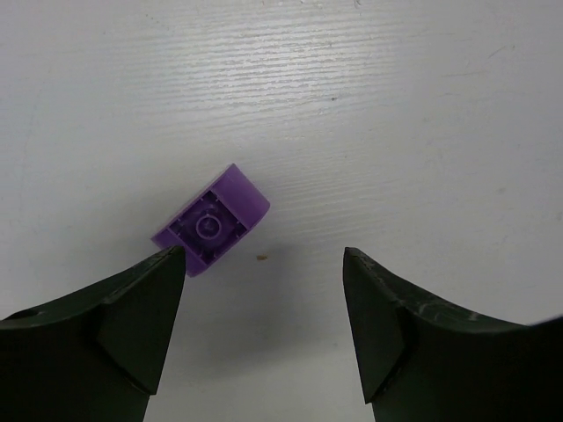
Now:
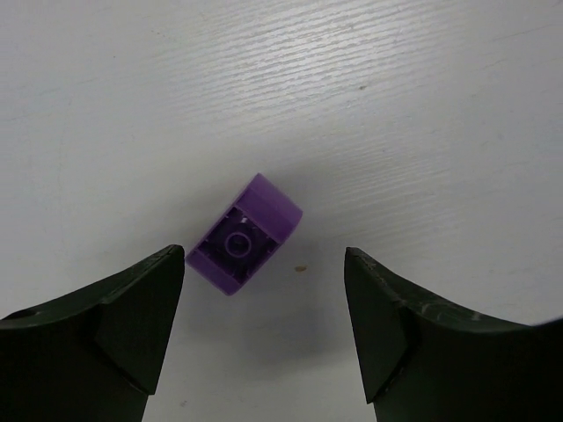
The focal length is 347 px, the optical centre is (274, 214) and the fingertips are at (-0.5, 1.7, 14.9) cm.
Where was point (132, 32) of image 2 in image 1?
[126, 13]
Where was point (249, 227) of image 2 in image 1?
[221, 211]
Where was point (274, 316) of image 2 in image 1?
[233, 302]
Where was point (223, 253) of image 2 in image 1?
[193, 234]
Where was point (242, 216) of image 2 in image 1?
[216, 200]
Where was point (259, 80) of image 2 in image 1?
[243, 78]
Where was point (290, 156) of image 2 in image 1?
[263, 152]
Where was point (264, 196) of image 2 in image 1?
[237, 184]
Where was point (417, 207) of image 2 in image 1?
[370, 210]
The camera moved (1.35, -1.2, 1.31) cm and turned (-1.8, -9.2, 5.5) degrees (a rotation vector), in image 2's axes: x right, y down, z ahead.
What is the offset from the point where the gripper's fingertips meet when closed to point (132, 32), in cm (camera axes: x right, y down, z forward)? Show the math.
In image 1: (126, 13)
Lens distortion: small
Without the rotation = (126, 13) rotated by (1.8, 9.2, -5.5) degrees = (168, 22)
Parallax in x = 168 − 132 = 36 px
Pixels from centre = 168 − 274 = -106 px
Depth = (focal length × move right − pixels from centre × move ahead) / parallax = (347 × 1.35 − (-106) × 1.31) / 36 = (468.45 − (-138.86)) / 36 = 607.31 / 36 = 16.9 cm
Right of the camera ≈ -7.0 cm
Down from the camera ≈ -9.0 cm
Offset = (right, down, depth) − fingertips = (-7.0, -9.0, 16.9) − (-0.5, 1.7, 14.9) = (-6.5, -10.7, 2.0) cm
Between the fingers? no
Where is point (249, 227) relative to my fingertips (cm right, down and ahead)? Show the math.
In image 1: (221, 211)
Lens distortion: small
Without the rotation = (221, 211) rotated by (1.8, 9.2, -5.5) degrees = (276, 203)
Parallax in x = 276 − 249 = 27 px
Pixels from centre = 276 − 274 = 2 px
Depth = (focal length × move right − pixels from centre × move ahead) / parallax = (347 × 1.35 − 2 × 1.31) / 27 = (468.45 − 2.62) / 27 = 465.83 / 27 = 17.3 cm
Right of the camera = (x − centre x) × depth / focal length = (249 − 274) × 17.3 / 347 = -1.2 cm
Down from the camera = (y − centre y) × depth / focal length = (227 − 214) × 17.3 / 347 = 0.6 cm
Offset = (right, down, depth) − fingertips = (-1.2, 0.6, 17.3) − (-0.5, 1.7, 14.9) = (-0.7, -1.1, 2.4) cm
Between the fingers? no
